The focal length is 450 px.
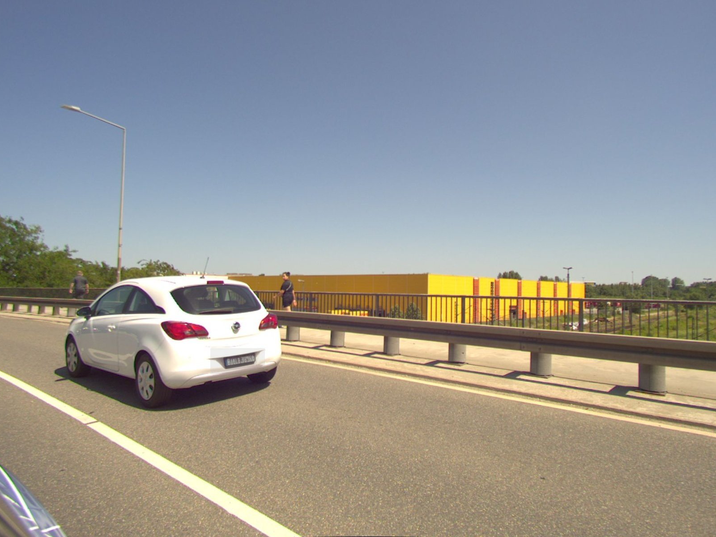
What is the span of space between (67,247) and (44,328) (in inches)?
2036

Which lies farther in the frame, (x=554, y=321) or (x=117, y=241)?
(x=117, y=241)

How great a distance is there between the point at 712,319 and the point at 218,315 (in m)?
7.40

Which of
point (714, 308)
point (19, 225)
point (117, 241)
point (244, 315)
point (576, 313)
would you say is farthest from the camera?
point (19, 225)

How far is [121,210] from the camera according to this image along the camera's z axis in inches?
836

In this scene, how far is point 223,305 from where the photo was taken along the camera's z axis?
15.5 feet

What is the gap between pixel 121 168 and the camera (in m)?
21.2

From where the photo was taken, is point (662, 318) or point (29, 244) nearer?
point (662, 318)

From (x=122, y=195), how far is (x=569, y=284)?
43.6 m

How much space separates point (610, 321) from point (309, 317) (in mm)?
5702

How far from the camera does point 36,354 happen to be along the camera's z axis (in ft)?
29.7

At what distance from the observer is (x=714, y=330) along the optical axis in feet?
22.8

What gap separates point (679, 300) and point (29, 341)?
535 inches

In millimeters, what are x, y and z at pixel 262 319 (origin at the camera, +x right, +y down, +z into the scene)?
(-1026, 527, 4800)

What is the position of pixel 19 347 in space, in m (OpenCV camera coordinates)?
(-7.41, 1.68, 9.96)

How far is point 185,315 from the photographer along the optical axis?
4.81 meters

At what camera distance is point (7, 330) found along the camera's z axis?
45.3 feet

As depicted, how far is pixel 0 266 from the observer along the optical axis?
4741 centimetres

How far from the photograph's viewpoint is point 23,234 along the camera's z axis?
43098mm

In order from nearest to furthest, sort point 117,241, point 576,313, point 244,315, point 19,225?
1. point 244,315
2. point 576,313
3. point 117,241
4. point 19,225

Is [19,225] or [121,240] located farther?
[19,225]

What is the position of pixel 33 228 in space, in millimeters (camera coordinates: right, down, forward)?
(-32087, -3795, 44988)

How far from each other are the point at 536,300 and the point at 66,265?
54194 millimetres
